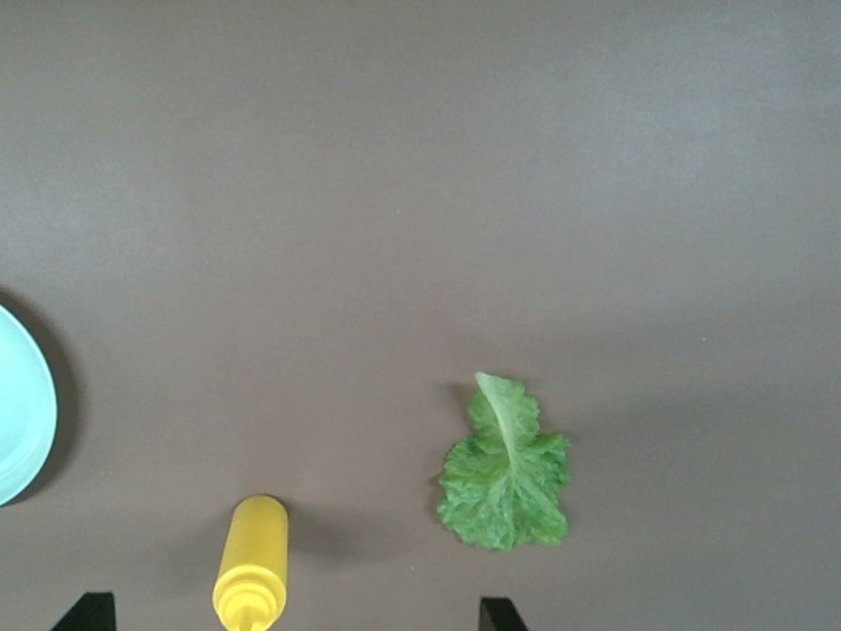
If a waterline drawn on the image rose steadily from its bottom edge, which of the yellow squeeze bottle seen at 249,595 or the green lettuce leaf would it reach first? the yellow squeeze bottle
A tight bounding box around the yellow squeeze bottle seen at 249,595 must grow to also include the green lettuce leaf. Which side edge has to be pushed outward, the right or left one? right
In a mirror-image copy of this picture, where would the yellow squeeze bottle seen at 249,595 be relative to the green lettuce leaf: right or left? right
